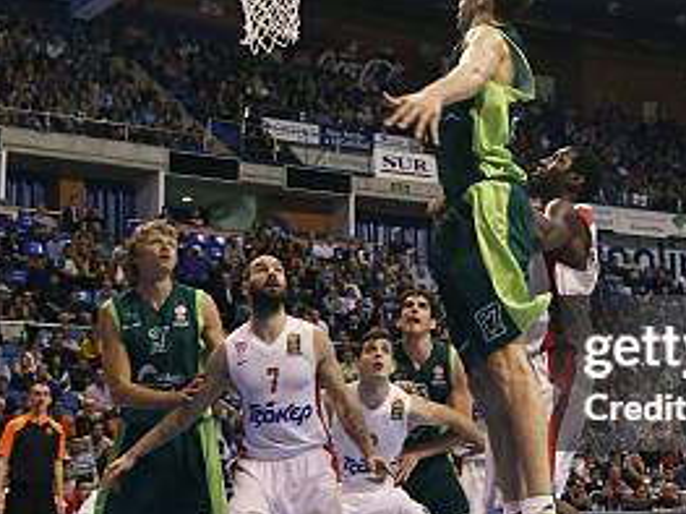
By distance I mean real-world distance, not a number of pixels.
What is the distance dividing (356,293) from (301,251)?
172 centimetres

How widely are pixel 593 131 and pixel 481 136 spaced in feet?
113

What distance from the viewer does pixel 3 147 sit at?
27926mm

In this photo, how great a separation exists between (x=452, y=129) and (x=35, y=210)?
23175 mm

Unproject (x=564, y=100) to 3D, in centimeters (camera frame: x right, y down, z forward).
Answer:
(595, -420, 4052)

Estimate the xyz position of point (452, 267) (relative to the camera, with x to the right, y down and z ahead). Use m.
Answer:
(0.39, 0.04, 5.34)

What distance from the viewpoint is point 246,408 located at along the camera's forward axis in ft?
23.2

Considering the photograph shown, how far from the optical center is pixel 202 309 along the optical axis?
316 inches

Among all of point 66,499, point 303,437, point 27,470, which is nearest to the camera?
point 303,437

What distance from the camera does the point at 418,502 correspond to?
916cm

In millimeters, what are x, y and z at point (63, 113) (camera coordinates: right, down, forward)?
(-5378, -2774, 29551)

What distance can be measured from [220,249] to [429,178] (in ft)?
26.1

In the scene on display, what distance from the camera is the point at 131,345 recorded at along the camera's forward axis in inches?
306

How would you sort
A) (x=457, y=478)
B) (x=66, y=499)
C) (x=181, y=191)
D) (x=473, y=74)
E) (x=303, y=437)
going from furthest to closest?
(x=181, y=191) → (x=66, y=499) → (x=457, y=478) → (x=303, y=437) → (x=473, y=74)

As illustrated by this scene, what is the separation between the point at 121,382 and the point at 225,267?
717 inches

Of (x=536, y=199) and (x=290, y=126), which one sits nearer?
(x=536, y=199)

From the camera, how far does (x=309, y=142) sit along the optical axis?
3246 cm

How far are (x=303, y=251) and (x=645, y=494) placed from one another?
9303mm

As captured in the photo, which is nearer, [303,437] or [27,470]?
[303,437]

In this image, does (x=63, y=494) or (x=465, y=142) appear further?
(x=63, y=494)

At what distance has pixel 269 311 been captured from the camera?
7.02 m

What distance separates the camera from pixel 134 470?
300 inches

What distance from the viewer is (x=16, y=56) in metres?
30.3
